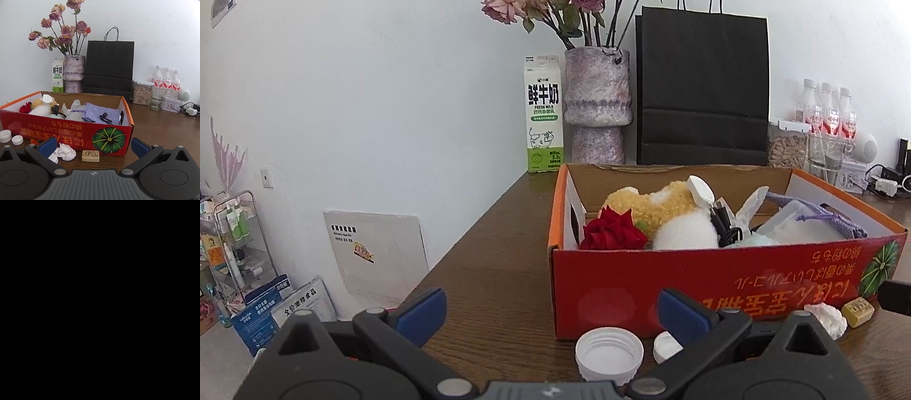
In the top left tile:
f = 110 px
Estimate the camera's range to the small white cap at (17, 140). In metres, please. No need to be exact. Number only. 0.22
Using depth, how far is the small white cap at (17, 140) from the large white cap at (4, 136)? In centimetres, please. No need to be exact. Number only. 4
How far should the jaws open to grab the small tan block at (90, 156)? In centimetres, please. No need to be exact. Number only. 3
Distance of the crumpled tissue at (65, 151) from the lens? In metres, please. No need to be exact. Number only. 0.19
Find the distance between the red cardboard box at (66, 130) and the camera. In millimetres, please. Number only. 204
